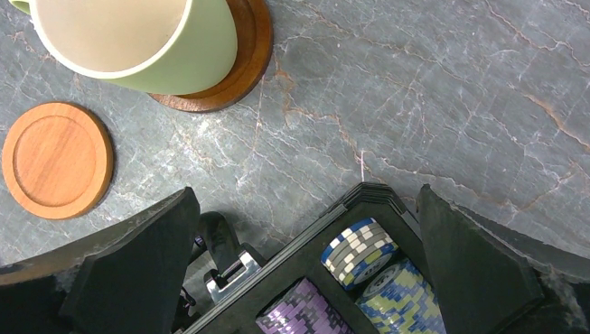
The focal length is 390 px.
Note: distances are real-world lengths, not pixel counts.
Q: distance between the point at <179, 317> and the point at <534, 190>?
0.253 meters

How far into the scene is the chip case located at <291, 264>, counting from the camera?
0.230 meters

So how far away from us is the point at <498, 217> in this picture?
0.260 meters

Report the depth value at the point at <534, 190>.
0.256 meters

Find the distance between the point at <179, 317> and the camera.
0.266 meters

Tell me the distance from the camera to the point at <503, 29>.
0.256 meters

